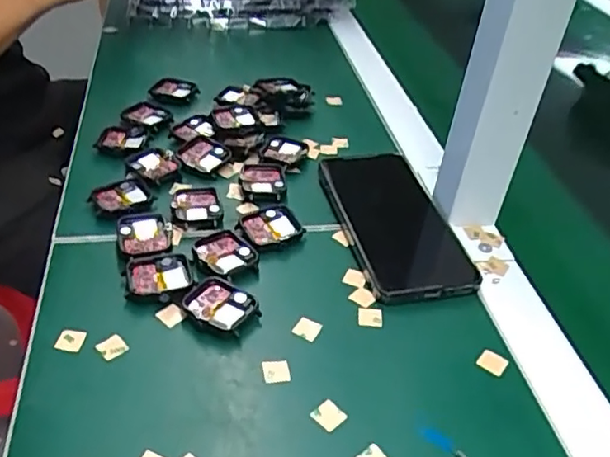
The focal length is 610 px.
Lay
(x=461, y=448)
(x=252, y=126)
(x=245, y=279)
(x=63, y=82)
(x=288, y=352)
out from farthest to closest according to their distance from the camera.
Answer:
(x=63, y=82) > (x=252, y=126) > (x=245, y=279) > (x=288, y=352) > (x=461, y=448)

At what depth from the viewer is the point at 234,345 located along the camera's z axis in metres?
0.382

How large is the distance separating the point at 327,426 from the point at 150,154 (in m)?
0.292

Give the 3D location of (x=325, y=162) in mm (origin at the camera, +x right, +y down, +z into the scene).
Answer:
(18, -60, 551)

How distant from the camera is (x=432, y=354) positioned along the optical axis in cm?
38.9

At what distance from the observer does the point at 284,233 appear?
1.518ft

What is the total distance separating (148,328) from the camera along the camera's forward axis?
0.388 meters

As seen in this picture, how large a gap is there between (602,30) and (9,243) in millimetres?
928

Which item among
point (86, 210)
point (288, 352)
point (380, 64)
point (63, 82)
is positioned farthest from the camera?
point (63, 82)

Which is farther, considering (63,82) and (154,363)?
(63,82)

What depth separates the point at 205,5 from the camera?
790 millimetres

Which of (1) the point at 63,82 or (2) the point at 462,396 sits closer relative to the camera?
(2) the point at 462,396

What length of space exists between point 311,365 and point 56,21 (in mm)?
823

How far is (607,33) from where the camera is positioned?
980mm

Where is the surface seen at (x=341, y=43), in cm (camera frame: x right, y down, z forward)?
(4.8, -24.8, 82.0)

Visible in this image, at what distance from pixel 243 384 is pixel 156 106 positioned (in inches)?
13.65

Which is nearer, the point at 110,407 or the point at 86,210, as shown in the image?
the point at 110,407

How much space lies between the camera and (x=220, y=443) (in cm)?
32.9

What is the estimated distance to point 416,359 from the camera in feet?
1.261

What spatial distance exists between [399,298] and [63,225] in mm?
259

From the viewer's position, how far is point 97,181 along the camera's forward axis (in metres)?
0.499

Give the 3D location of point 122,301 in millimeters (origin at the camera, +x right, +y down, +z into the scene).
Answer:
(-123, 49, 404)

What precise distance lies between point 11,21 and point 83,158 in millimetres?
230
